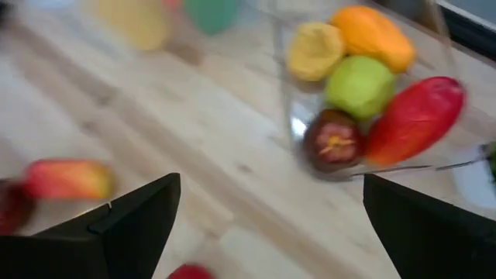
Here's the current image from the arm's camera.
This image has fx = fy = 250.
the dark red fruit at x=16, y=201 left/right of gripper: Left
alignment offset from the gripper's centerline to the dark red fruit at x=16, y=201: Left 325 millimeters, then down 141 millimeters
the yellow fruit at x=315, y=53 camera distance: 302 millimeters
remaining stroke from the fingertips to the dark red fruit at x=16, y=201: 190 millimeters
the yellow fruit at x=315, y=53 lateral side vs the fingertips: Right
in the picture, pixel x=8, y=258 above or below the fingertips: Below
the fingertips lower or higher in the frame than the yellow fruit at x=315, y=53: Lower
